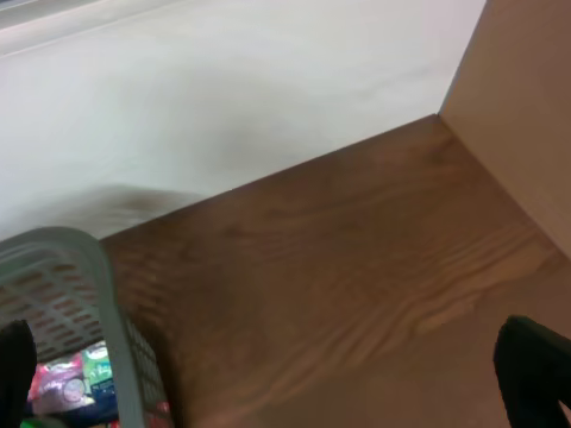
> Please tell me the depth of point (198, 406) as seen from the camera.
52.7 cm
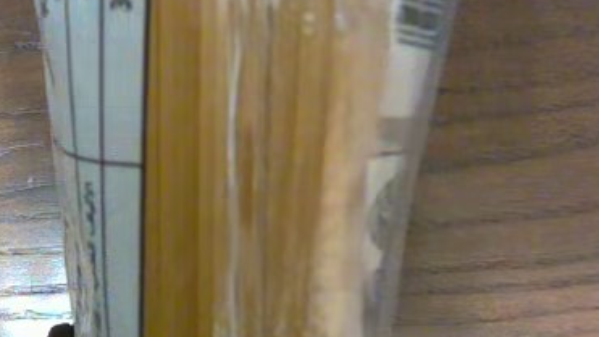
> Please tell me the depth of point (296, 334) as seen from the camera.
6.1 cm
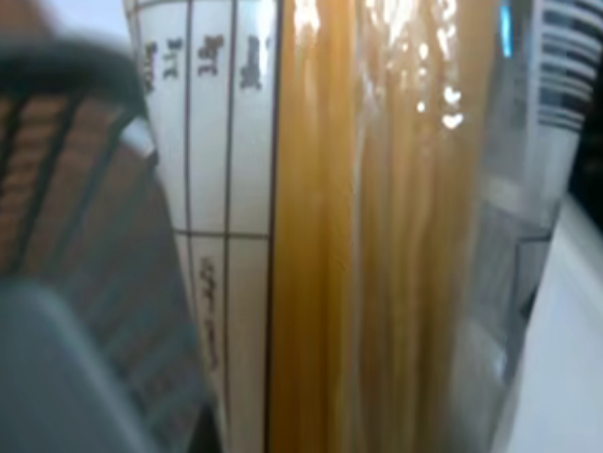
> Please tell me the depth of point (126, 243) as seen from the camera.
44.8 cm
